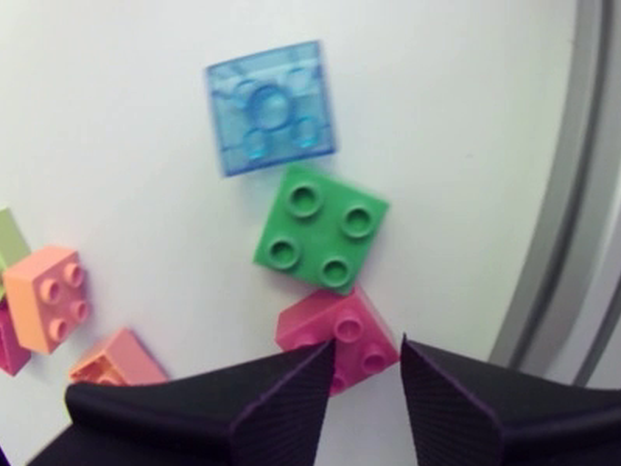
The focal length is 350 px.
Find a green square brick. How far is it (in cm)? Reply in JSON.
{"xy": [319, 229], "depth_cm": 10.0}
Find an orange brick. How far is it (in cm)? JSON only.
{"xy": [119, 360], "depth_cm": 10.4}
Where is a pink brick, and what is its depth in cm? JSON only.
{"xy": [335, 332], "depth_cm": 10.5}
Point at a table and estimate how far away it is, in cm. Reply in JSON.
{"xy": [84, 95], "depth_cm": 9.1}
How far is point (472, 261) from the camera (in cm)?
13.0
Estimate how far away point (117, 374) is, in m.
0.106
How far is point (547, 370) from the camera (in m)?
0.107
